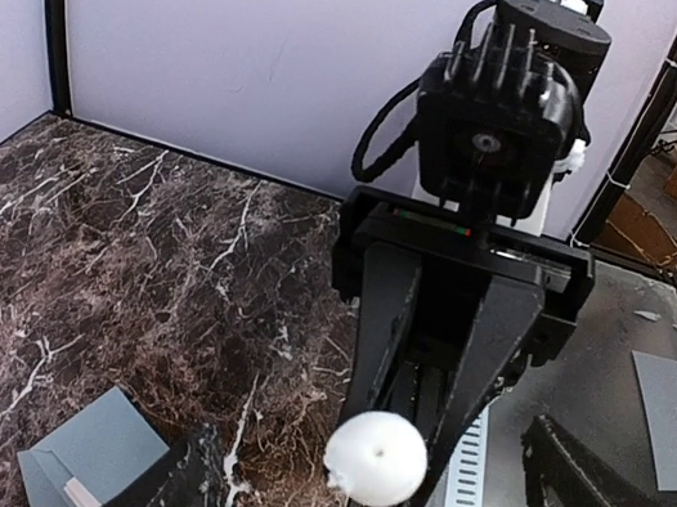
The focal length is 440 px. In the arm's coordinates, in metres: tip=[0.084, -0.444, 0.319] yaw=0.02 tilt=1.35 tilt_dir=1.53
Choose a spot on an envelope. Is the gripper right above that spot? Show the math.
Envelope: pixel (106, 447)
Going straight down, the gripper lands at: (375, 445)
Gap right in the picture ≈ -0.170 m
Gap up in the picture ≈ 0.081 m
Picture right, in the arm's axes = (cos(yaw), sin(yaw)) = (cos(0.02), sin(0.02)) = (1.000, 0.020)
Picture up, in the arm's axes = (-sin(yaw), cos(yaw)) = (-0.020, 1.000)
Move = gap right × picture right + gap up × picture up = -0.170 × (1.000, 0.020) + 0.081 × (-0.020, 1.000) = (-0.172, 0.078) m
New position = tip + move = (0.084, -0.444) + (-0.172, 0.078) = (-0.088, -0.366) m
Length of the move = √((-0.172)² + 0.078²) = 0.189 m
Lined up (within 0.02 m)? 0.189 ≥ 0.02, so no
